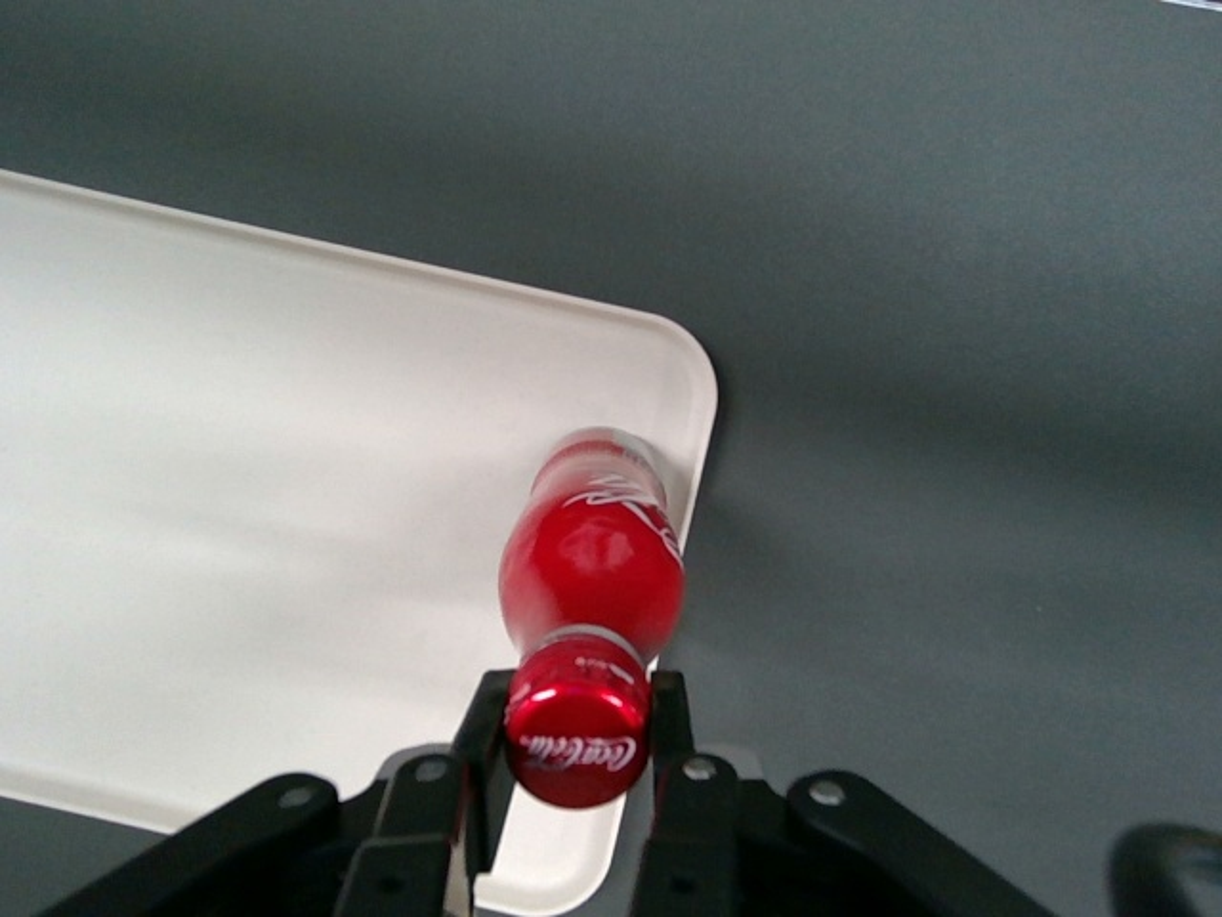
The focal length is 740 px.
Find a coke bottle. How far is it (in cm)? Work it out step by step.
Pixel: (592, 564)
Edges: (505, 618), (676, 618)
Size in pixels = 676 - 505 = 171 px
True size ≈ 4.3 cm
Distance from the camera = focal length × true size / size in pixels = 740 × 4.3 / 171 = 18.6 cm
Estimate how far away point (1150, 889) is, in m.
0.323
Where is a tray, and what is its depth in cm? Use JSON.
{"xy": [273, 440], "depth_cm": 32.0}
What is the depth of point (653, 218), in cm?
31.3
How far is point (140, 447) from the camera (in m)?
0.321
